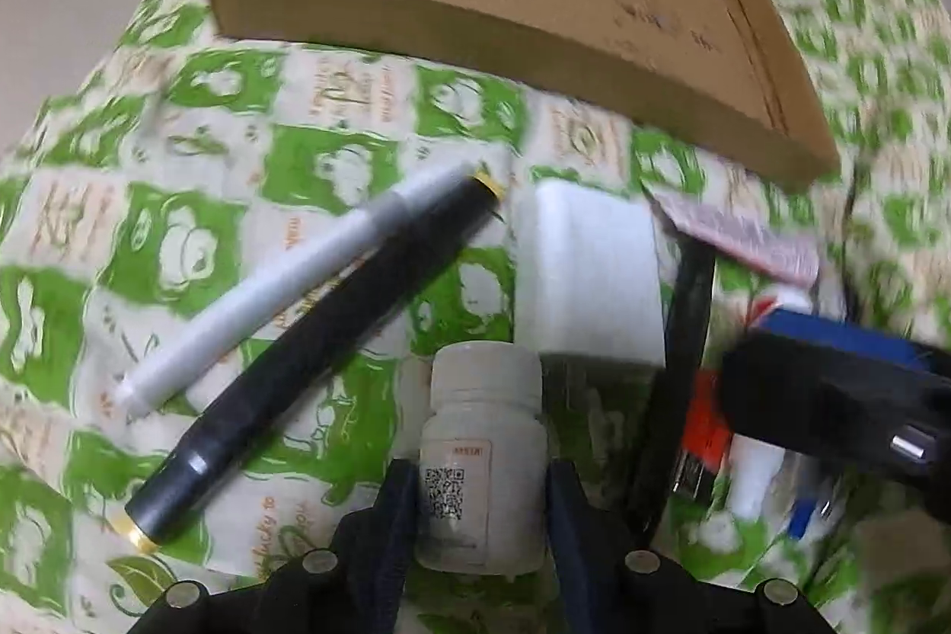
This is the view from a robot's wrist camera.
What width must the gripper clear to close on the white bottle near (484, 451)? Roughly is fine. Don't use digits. Three centimetres.
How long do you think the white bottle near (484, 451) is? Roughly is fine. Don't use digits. Six centimetres.
